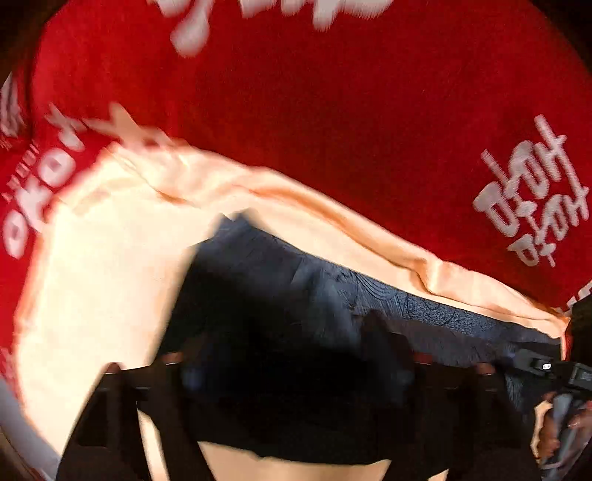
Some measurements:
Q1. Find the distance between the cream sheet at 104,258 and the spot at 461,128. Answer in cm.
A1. approx. 33.7 cm

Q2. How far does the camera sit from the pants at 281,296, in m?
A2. approx. 0.180 m

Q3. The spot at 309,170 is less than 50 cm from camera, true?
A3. yep

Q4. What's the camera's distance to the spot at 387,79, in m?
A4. approx. 0.112 m

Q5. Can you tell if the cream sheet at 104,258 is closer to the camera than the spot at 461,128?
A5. nope

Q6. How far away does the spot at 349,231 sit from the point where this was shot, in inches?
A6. approx. 8.8 in

